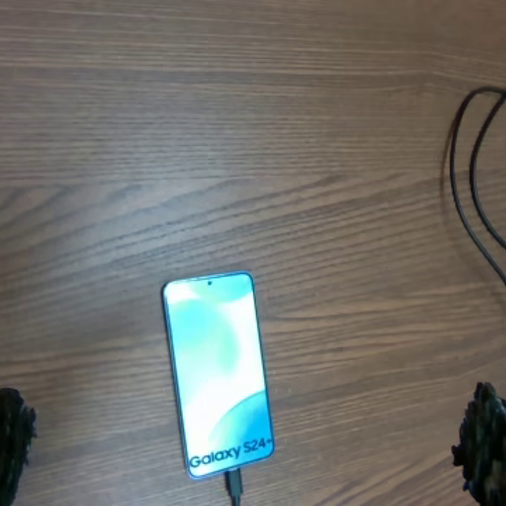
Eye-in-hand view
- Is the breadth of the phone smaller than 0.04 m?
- No
